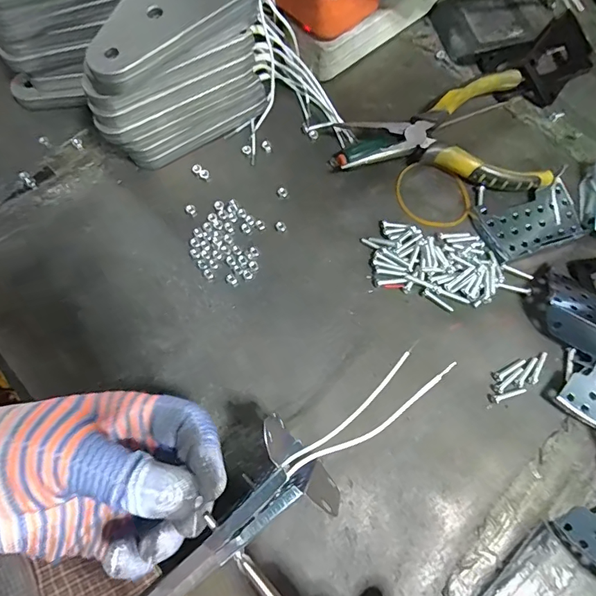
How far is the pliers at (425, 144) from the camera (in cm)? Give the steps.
Edge pixels: (311, 137), (523, 76)
Real span parallel to the image plane ~ 16.2 cm
Span in pixels = sqrt((523 - 311)**2 + (137 - 76)**2) = 221 px
Focal length ~ 430 px
Distance from the camera = focal length * real span / span in pixels = 430 * 16.2 / 221 = 31.5 cm
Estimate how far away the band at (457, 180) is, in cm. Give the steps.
Edge pixels: (395, 194), (469, 195)
Real span parallel to the image plane ~ 5.4 cm
Span in pixels = sqrt((469 - 395)**2 + (195 - 194)**2) = 74 px
Distance from the camera = focal length * real span / span in pixels = 430 * 5.4 / 74 = 31.4 cm
